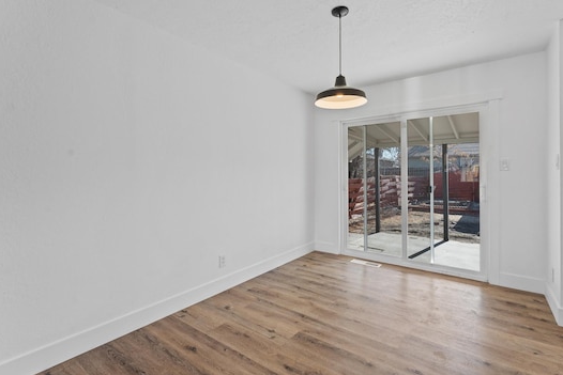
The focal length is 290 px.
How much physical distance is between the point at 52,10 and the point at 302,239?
384cm

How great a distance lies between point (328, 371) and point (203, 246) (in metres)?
1.69

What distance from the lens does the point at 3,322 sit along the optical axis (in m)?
1.86

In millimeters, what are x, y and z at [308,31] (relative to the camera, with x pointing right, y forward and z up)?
(253, 2585, 1435)

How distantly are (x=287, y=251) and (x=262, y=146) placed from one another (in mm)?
1584

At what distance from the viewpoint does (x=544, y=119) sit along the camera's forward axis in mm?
2988

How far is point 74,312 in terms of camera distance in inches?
84.8

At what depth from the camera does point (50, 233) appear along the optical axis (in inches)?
80.1

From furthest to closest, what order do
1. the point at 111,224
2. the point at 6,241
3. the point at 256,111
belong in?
the point at 256,111 > the point at 111,224 > the point at 6,241

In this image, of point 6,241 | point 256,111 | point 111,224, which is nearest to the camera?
point 6,241

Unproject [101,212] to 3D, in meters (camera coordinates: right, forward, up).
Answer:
(-1.40, 2.28, -0.19)

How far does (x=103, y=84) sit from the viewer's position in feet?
7.40

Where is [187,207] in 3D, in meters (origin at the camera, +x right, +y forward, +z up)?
(-0.93, 2.90, -0.20)

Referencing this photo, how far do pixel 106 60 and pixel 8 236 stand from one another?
1423 millimetres

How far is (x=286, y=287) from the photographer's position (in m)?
3.34

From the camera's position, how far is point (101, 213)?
2.28 meters

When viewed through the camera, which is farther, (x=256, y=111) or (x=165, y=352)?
(x=256, y=111)

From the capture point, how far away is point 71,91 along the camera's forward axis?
209 cm

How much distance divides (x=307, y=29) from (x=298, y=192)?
2439 millimetres

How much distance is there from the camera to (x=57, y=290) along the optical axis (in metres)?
2.07

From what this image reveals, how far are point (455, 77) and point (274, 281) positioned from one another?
336cm

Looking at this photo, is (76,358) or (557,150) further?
(557,150)

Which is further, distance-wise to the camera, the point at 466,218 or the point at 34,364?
the point at 466,218
